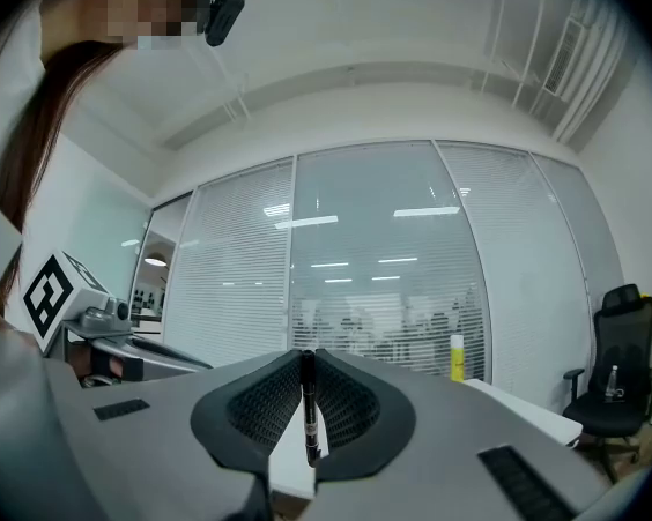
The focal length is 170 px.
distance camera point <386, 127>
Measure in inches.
About 47.6 inches.

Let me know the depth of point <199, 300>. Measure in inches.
I'd say 41.1 inches.

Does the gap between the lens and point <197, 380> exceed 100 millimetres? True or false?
False.

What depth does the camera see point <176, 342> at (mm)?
Close to 974 millimetres.

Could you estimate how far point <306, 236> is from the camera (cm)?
Somewhere near 104.1 centimetres.

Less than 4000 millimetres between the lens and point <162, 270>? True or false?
True.

